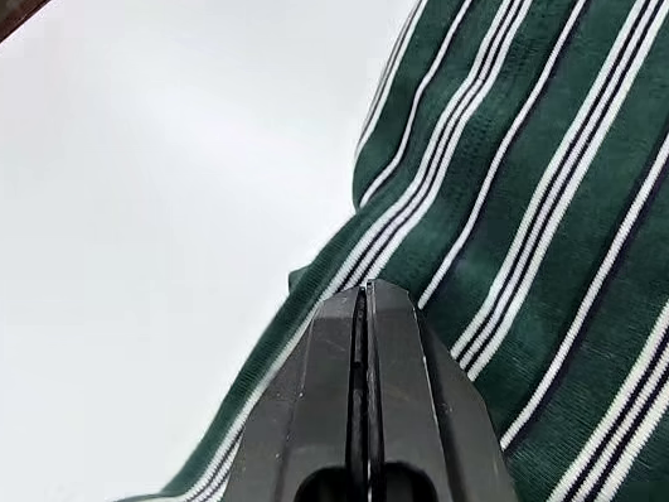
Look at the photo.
Comparing the point at (639, 256) with the point at (570, 71), the nearer to the camera is the point at (639, 256).
The cloth at (554, 208) is at a depth of 10 cm.
A string stretched from the point at (639, 420) to the cloth at (554, 208) would measure 5 cm.
The point at (638, 271) sits 9 cm from the camera.
The camera's distance to the point at (427, 257) comes out to 11 cm.
From where the picture was taken, the point at (378, 177) is about 15 cm away.
